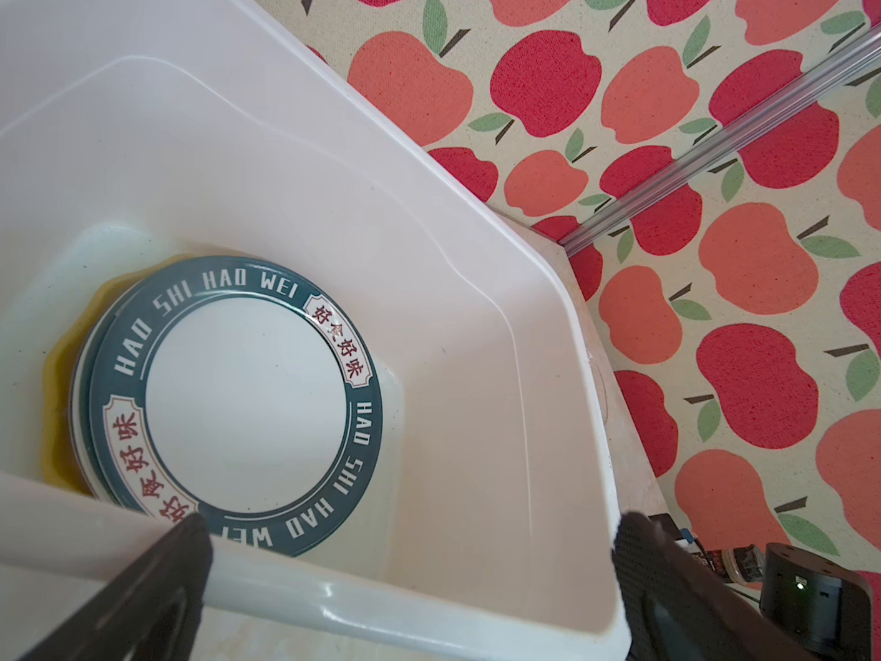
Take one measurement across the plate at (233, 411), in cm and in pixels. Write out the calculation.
Physical span ≈ 17.7 cm
Opposite edges: (97, 354), (380, 440)
Apparent span = √((380 - 97)² + (440 - 354)²) = 296 px
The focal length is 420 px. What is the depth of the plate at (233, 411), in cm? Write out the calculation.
Distance from the camera = focal length · physical span / apparent span = 420 · 17.7 / 296 = 25.1 cm
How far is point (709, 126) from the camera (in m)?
0.740
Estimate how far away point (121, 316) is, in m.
0.228
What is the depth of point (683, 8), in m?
0.553
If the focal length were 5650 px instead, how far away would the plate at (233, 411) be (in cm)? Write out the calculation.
Distance from the camera = focal length · physical span / apparent span = 5650 · 17.7 / 296 = 337.9 cm
